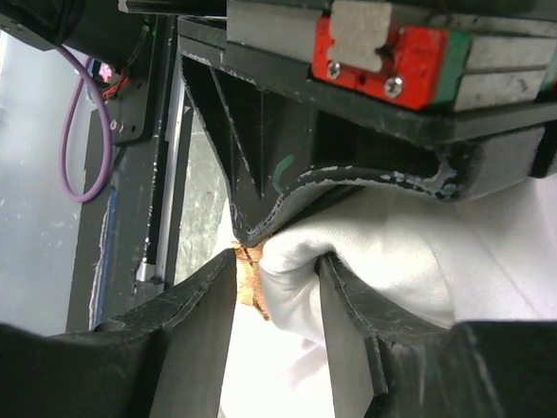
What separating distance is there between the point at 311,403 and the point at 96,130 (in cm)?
34.0

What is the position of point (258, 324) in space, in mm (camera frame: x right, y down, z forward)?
(-11, 65, 212)

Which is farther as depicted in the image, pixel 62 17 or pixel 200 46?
pixel 62 17

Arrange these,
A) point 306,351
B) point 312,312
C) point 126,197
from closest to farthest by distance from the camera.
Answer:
1. point 312,312
2. point 306,351
3. point 126,197

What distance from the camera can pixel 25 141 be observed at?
529mm

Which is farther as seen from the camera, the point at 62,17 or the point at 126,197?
the point at 126,197

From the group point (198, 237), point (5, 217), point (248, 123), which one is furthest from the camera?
point (5, 217)

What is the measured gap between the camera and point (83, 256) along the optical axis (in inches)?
14.50

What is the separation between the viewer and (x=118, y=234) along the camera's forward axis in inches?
13.36

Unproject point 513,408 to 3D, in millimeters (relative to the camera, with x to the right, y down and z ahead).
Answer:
(19, 16, 29)

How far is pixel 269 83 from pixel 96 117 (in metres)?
0.391

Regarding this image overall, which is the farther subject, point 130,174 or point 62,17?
point 130,174

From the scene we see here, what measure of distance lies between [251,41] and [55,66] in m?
0.546

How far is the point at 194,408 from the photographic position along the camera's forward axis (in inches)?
3.41

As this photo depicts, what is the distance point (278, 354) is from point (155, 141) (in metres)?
0.214

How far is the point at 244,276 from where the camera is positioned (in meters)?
0.176

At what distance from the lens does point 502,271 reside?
0.092 metres

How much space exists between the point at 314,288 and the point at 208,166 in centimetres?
15.8

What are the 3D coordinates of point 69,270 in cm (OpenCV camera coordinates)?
(-21.3, 6.2, 38.4)

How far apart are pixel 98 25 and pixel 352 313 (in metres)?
0.332

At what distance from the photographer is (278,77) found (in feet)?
0.197

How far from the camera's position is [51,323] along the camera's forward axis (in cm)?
39.1

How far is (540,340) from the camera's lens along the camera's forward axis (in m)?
0.032
